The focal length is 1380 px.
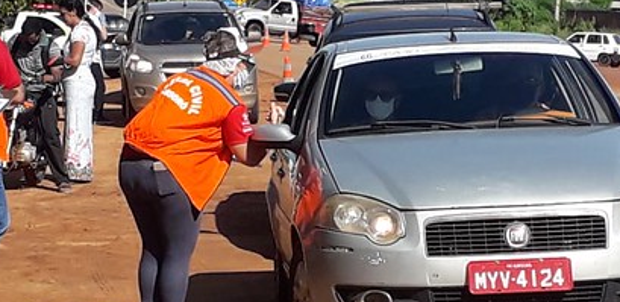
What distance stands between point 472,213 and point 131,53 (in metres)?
14.3

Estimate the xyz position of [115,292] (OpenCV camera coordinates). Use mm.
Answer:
(-1243, 903, 8833)

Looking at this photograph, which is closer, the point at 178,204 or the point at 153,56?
the point at 178,204

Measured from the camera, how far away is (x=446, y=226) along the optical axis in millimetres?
5988

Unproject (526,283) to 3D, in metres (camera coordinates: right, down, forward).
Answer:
(0.93, 0.56, 5.95)

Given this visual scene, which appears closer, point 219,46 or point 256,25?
point 219,46

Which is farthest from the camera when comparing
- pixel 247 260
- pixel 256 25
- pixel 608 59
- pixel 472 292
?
pixel 608 59

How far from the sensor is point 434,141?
675 centimetres

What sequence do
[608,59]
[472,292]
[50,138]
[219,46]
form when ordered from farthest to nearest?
[608,59]
[50,138]
[219,46]
[472,292]

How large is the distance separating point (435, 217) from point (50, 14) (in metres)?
16.0

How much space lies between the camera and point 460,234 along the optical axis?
6.00 meters

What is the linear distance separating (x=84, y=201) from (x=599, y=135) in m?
6.96

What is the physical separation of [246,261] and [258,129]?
3010mm

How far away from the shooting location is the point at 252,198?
42.8 ft

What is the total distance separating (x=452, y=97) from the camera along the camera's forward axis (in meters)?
7.38

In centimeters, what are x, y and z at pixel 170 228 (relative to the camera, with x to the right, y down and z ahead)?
(-71, 39, 698)

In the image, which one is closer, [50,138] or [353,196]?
[353,196]

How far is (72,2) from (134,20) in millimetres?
7250

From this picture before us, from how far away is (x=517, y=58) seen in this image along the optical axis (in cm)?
766

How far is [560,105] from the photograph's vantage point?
7.42 metres

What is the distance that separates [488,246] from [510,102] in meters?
1.53

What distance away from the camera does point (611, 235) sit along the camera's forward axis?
238 inches

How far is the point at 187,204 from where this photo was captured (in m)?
6.96
